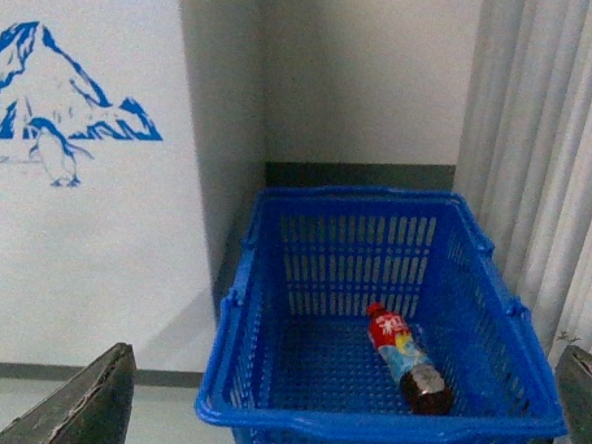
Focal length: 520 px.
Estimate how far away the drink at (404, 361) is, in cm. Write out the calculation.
Actual span ≈ 5.4 cm
Edge pixels: (390, 371), (421, 351)
Apparent span = √((421 − 390)² + (371 − 351)²) = 37 px
Depth = focal length × actual span / apparent span = 520 × 5.4 / 37 = 75.9 cm
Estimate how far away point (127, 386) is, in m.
0.095
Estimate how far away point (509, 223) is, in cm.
81.8
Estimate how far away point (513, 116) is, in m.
0.766
